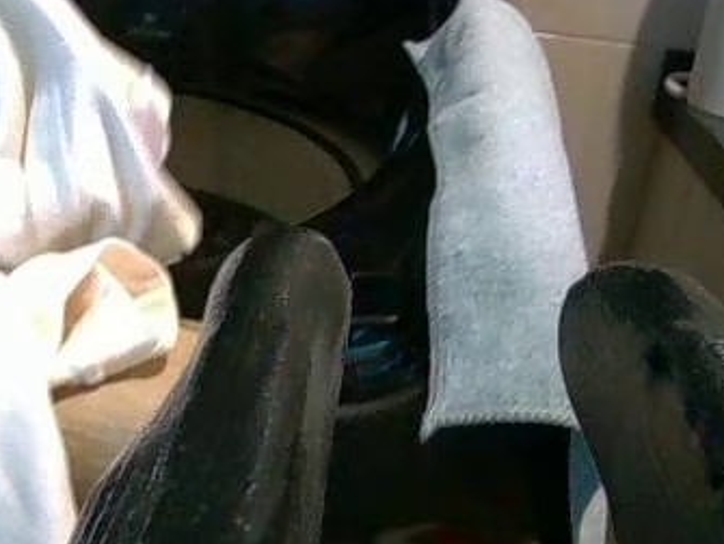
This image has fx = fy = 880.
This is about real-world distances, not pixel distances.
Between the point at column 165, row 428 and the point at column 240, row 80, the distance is 594 mm.
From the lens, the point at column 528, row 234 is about 274 mm away.
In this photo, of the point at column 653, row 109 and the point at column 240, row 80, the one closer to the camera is the point at column 240, row 80.
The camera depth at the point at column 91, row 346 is 246 mm.
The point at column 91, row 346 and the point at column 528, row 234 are 134 mm apart.
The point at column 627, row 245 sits 1004 mm from the camera.
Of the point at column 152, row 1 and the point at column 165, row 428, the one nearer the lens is the point at column 165, row 428.
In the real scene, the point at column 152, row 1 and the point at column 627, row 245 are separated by 617 mm, point to point.
